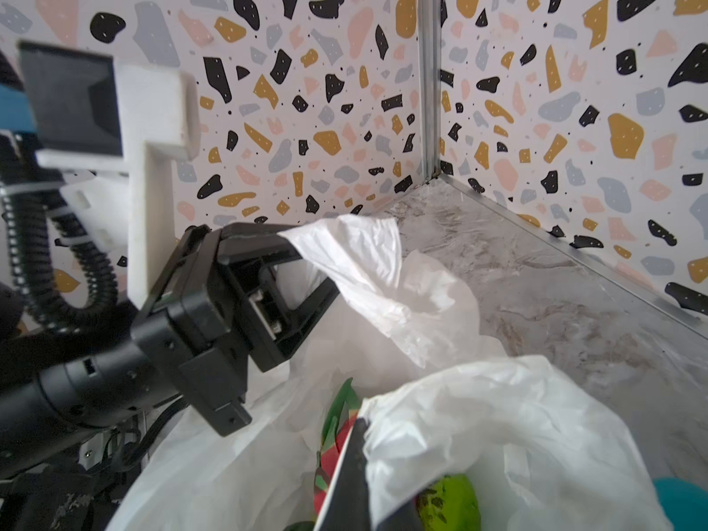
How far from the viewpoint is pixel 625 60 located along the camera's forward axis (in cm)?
34.9

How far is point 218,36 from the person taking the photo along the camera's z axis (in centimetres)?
43.4

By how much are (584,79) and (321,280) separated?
47.6 centimetres

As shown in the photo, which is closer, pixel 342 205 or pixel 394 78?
pixel 394 78

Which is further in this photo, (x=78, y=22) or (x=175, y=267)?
(x=78, y=22)

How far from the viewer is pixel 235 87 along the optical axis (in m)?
0.475

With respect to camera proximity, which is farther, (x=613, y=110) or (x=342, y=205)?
(x=342, y=205)

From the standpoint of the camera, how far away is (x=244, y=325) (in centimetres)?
14.7

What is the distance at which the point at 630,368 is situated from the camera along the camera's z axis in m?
0.369

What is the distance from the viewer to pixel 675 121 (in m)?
0.336

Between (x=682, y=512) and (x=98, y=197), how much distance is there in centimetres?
42.8

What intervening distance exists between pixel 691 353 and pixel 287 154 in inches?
26.66

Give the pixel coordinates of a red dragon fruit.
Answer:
(324,461)

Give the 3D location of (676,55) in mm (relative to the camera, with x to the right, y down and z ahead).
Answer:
(362, -220, 310)

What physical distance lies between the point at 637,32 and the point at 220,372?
1.737ft

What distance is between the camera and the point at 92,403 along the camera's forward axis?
140 mm

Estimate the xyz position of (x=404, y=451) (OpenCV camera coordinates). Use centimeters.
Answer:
(1.4, 4.6, 7.8)

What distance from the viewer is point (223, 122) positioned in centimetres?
49.3

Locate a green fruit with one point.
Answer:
[450, 501]
